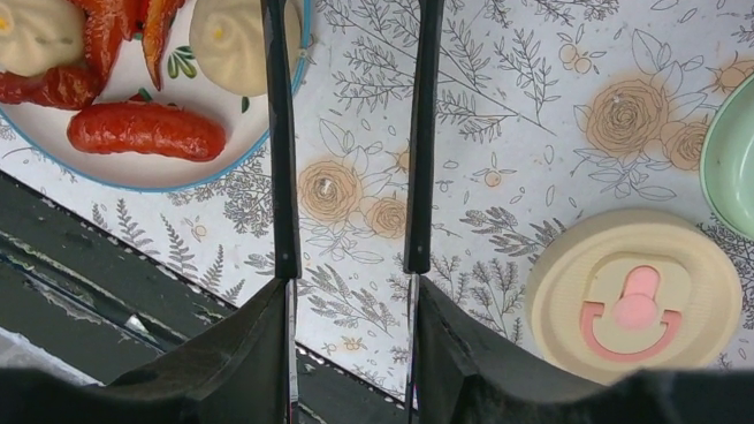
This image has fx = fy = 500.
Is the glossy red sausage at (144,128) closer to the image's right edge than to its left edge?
no
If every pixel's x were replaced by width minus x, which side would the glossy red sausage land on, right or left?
right
